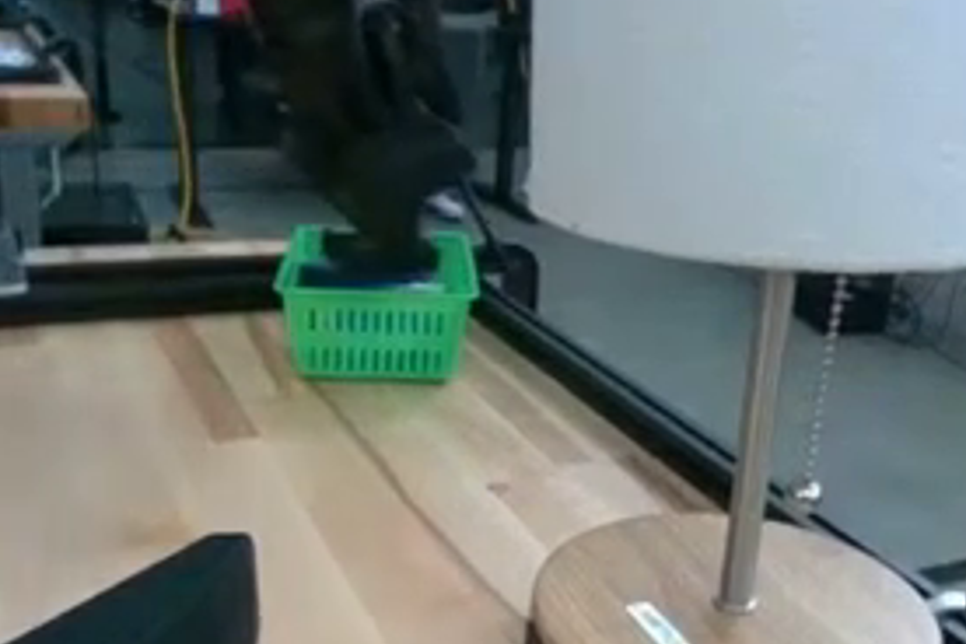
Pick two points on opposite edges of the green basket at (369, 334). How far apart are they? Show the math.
Physical size ~ 10.1 cm
Opposite edges: (284, 302), (466, 307)
Apparent size = sqrt((466 - 284)**2 + (307 - 302)**2) = 182 px
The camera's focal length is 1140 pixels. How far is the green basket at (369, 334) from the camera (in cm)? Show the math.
Depth = focal length * physical size / apparent size = 1140 * 10.1 / 182 = 63.3 cm
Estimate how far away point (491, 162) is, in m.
4.822
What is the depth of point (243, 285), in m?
0.765
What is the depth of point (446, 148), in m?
0.558
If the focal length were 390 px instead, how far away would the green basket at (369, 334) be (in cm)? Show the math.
Depth = focal length * physical size / apparent size = 390 * 10.1 / 182 = 21.6 cm
